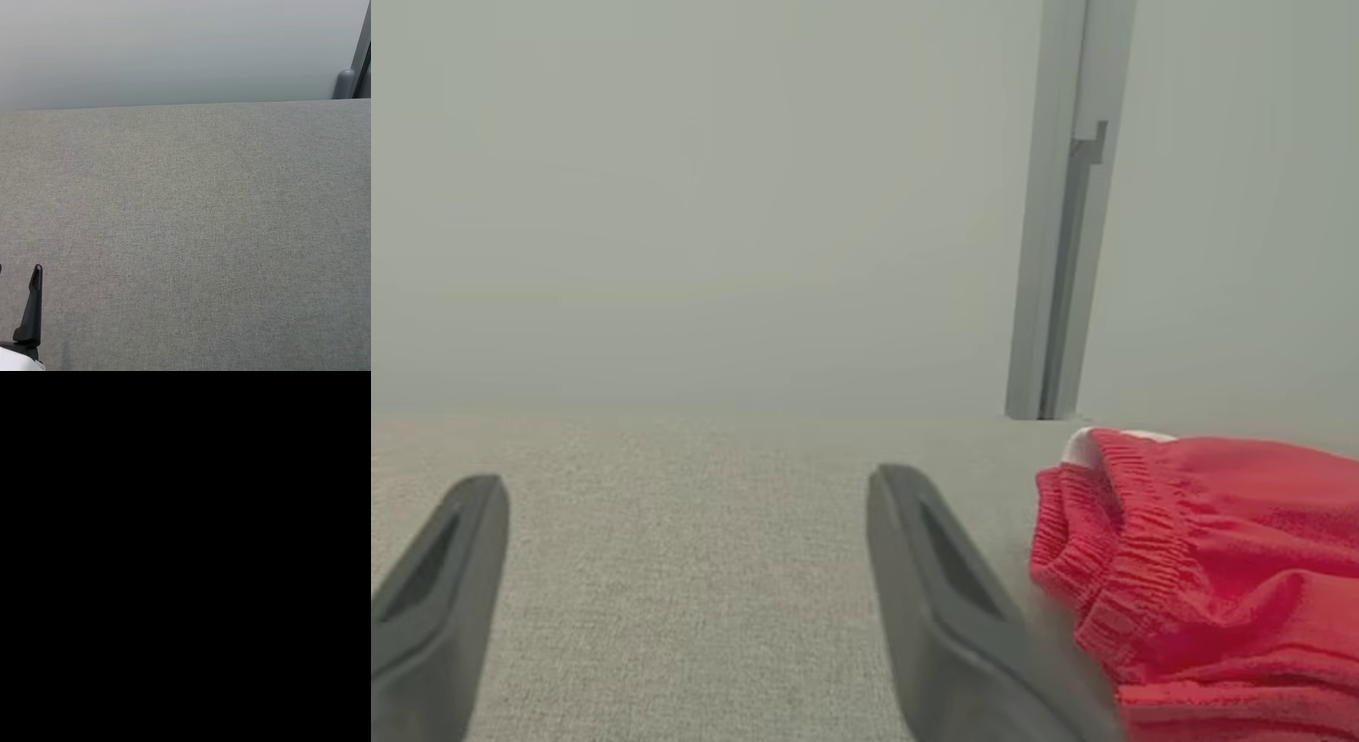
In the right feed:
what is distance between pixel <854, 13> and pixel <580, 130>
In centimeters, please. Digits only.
26.0
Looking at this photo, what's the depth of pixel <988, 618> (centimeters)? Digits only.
8.7
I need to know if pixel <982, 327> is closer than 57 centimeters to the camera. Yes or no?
No.
